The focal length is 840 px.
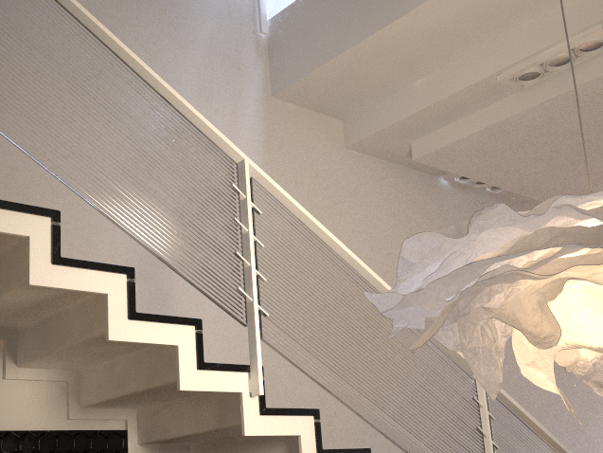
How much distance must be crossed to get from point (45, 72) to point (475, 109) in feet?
9.53

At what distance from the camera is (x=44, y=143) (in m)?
2.95

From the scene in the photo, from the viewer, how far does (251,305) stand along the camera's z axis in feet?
11.1

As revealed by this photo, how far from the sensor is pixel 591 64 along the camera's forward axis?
4.65 meters

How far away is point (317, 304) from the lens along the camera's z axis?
363 centimetres

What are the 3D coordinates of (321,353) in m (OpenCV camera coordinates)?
(0.08, 0.54, 3.56)

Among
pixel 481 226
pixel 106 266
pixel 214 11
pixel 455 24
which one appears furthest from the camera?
pixel 214 11

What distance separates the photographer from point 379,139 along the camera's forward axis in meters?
5.48

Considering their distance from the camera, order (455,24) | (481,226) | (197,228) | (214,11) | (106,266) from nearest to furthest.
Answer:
1. (481,226)
2. (106,266)
3. (197,228)
4. (455,24)
5. (214,11)

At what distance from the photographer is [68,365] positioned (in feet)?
11.9

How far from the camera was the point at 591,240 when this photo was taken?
1.65 m

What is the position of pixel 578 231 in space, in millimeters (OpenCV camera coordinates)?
(563, 11, 1700)

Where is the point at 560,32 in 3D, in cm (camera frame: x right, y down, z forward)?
(136, -101, 446)

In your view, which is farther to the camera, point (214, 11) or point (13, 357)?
point (214, 11)

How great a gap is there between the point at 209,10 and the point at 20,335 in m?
2.37

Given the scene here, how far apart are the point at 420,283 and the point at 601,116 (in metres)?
3.26

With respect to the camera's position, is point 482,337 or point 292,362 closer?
point 482,337

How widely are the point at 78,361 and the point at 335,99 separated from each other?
2.51 m

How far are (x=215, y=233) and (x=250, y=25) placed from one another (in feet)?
7.58

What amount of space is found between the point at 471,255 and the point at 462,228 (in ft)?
1.12

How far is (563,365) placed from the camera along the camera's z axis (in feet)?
6.76

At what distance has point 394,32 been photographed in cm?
463

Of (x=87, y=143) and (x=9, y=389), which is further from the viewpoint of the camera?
(x=9, y=389)
